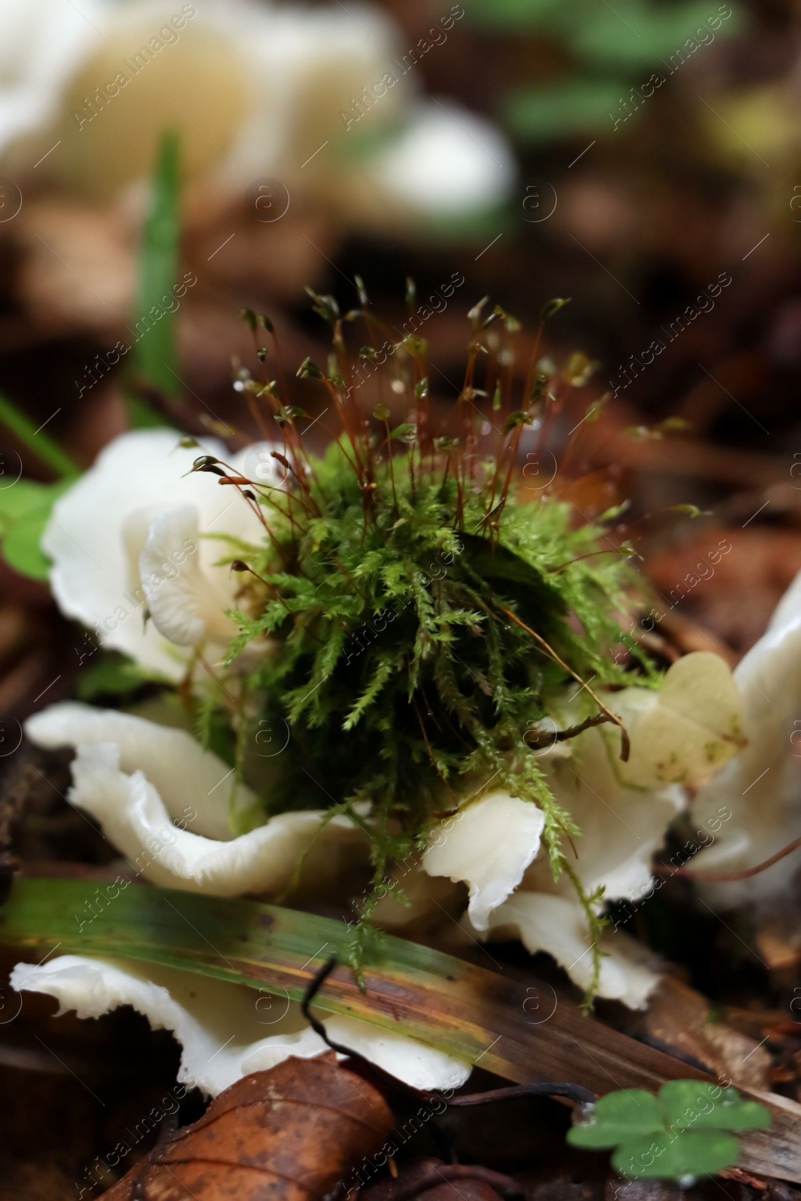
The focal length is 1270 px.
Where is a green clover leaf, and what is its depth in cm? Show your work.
Pixel: (668, 1128)
Edge pixels: (567, 1138), (769, 1121)
Size in pixels = √((769 - 567)² + (1138 - 1121)²) = 203 px
True size ≈ 1.7 cm
Depth = focal length × true size / size in pixels = 1270 × 1.7 / 203 = 10.6 cm
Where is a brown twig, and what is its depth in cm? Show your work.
Pixel: (576, 676)
Edge pixels: (502, 605), (631, 748)
Size in pixels = √((631 - 502)² + (748 - 605)²) = 193 px
True size ≈ 1.8 cm
Depth = focal length × true size / size in pixels = 1270 × 1.8 / 193 = 11.8 cm
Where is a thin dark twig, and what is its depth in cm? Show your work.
Pixel: (528, 1092)
Edge pixels: (450, 1098), (593, 1093)
Size in pixels = √((593 - 450)² + (1098 - 1093)²) = 143 px
True size ≈ 1.2 cm
Depth = focal length × true size / size in pixels = 1270 × 1.2 / 143 = 10.7 cm
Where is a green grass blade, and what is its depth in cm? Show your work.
Pixel: (160, 274)
Edge pixels: (140, 423), (167, 132)
Size in pixels = √((167 - 140)² + (423 - 132)²) = 292 px
True size ≈ 4.4 cm
Depth = focal length × true size / size in pixels = 1270 × 4.4 / 292 = 19.1 cm
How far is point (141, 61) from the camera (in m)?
0.241
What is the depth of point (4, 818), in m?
0.138
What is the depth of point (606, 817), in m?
0.126
